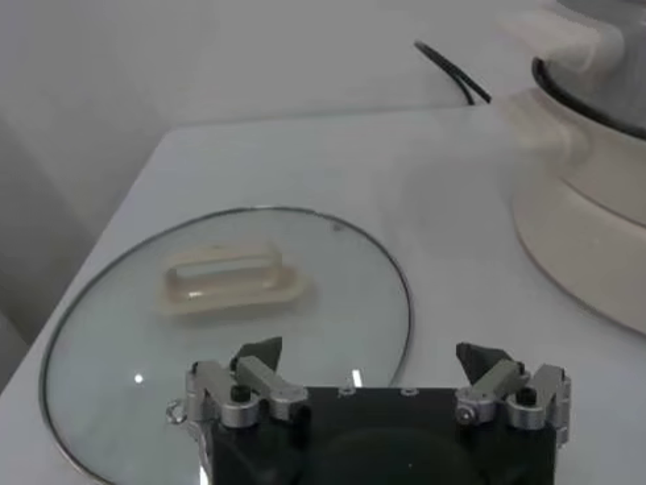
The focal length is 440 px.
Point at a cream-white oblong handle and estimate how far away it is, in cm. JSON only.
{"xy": [241, 277], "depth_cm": 32.6}
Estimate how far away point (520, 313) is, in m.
0.34
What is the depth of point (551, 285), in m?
0.37
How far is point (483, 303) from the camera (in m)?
0.35
